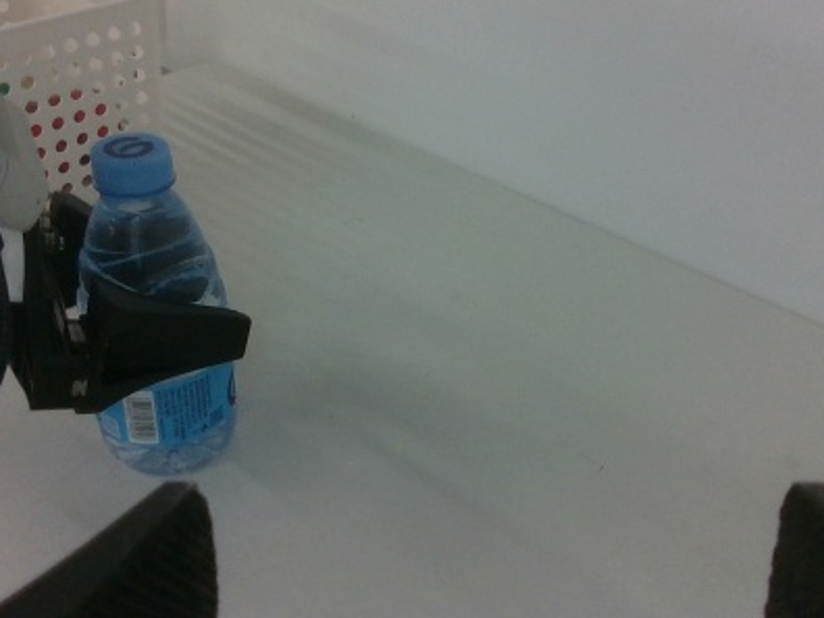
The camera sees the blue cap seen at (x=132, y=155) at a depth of 38.8cm.
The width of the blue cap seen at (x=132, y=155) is 3.1cm.
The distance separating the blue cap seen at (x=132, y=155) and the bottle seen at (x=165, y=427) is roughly 13.1cm.
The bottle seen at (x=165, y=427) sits 44.1cm from the camera.
